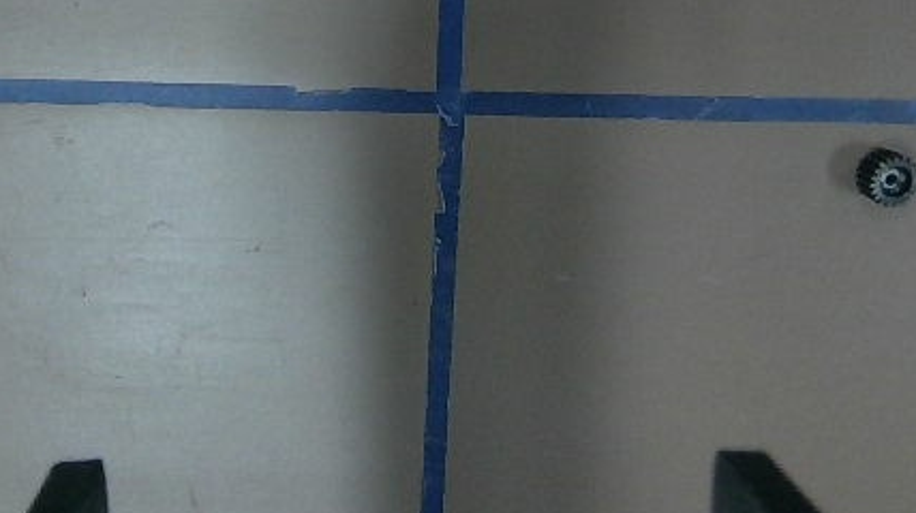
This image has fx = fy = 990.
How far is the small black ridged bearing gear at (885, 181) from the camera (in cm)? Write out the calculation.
True size ≈ 2.2 cm
Edges: (875, 202), (900, 152)
Apparent size = √((900 - 875)² + (202 - 152)²) = 56 px
Distance = focal length · true size / apparent size = 990 · 2.2 / 56 = 38.9 cm
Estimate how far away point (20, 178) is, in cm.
40.9
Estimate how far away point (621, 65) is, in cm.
39.8
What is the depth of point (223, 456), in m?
0.434
